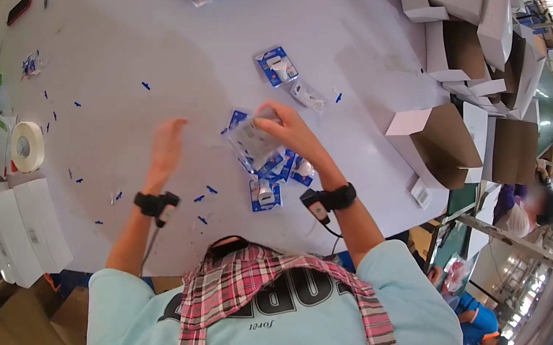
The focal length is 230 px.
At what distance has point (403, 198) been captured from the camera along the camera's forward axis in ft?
2.24

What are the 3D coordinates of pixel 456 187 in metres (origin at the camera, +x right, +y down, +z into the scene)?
(0.570, 0.058, 0.559)

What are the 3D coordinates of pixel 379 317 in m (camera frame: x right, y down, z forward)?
(0.106, 0.148, 0.180)

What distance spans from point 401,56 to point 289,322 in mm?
759

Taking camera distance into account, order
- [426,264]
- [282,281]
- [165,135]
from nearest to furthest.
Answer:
[282,281] → [165,135] → [426,264]

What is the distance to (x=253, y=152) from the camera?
416 millimetres

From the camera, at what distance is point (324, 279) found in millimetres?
240

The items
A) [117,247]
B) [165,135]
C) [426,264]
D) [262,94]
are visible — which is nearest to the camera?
[117,247]

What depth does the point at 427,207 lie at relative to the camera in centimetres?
70.9

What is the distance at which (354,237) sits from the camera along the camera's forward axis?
0.40m

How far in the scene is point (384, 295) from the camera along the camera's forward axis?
8.40 inches

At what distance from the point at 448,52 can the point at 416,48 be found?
0.427ft

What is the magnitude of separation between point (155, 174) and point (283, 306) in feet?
1.00

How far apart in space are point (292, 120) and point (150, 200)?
0.28 meters

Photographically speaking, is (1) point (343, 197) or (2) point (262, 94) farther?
(2) point (262, 94)

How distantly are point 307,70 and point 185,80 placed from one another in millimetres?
306

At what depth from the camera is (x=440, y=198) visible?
2.358 feet

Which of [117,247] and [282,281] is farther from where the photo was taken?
[117,247]

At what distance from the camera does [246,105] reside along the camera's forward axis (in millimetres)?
523

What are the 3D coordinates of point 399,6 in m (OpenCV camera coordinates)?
(0.443, -0.551, 0.547)

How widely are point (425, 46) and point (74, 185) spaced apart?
1224 mm

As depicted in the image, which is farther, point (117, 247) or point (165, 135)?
point (165, 135)

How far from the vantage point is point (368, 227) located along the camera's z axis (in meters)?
0.39
